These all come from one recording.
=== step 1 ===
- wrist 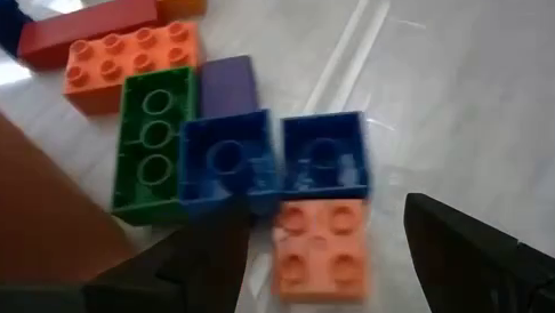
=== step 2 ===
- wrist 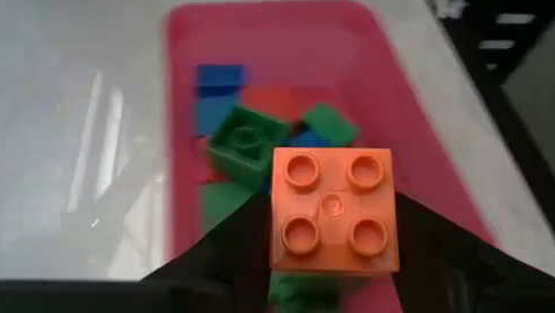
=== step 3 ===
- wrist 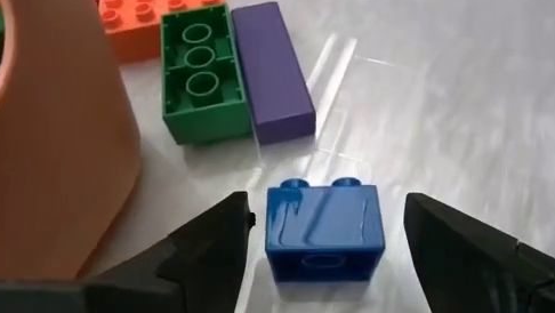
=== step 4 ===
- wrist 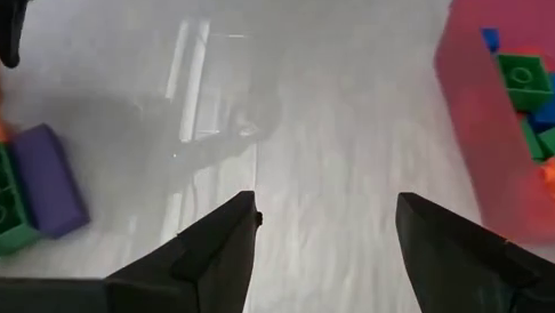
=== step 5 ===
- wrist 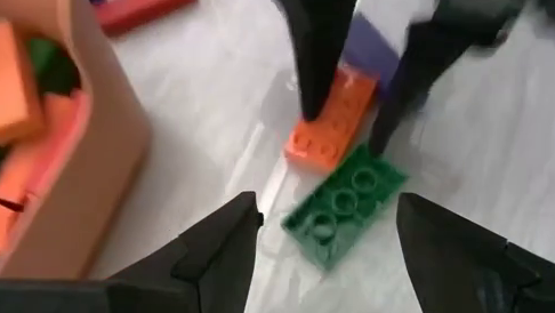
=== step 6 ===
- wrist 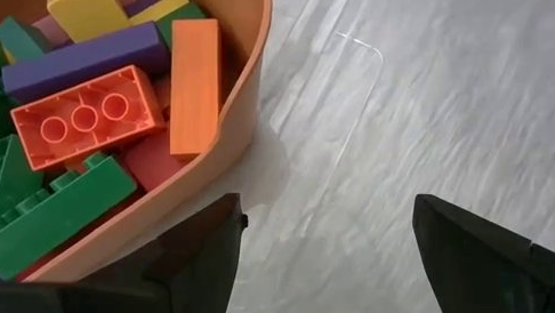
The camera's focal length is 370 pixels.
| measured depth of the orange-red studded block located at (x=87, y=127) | 0.182 metres |
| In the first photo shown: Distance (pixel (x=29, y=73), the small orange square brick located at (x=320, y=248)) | 0.191 metres |
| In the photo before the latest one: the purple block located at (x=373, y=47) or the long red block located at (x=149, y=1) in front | the purple block |
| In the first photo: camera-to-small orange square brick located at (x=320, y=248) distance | 0.124 metres |
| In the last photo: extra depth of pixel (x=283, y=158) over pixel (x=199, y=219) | 0.149 metres |
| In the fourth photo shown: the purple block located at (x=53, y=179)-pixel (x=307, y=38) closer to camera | the purple block located at (x=53, y=179) |
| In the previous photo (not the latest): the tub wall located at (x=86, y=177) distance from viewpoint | 0.177 metres |
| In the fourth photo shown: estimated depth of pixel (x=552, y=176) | 0.198 metres |
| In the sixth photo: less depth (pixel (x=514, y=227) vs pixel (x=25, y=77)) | pixel (x=25, y=77) |
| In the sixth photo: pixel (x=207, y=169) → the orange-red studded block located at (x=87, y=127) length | 0.062 metres |
